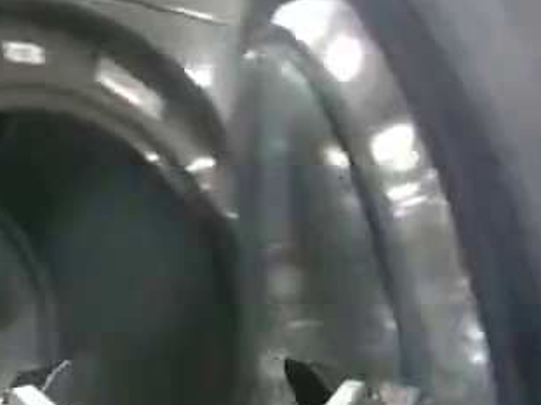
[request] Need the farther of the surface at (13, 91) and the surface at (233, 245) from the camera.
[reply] the surface at (233, 245)
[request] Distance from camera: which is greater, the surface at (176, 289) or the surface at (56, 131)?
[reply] the surface at (176, 289)
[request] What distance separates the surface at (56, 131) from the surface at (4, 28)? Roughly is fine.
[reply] about 9 centimeters
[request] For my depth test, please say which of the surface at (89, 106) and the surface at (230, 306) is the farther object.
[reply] the surface at (230, 306)
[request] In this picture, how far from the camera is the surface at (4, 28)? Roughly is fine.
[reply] about 45 centimeters
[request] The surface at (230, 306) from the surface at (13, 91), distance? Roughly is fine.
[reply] about 30 centimeters
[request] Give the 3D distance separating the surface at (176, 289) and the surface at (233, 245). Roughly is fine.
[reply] about 7 centimeters
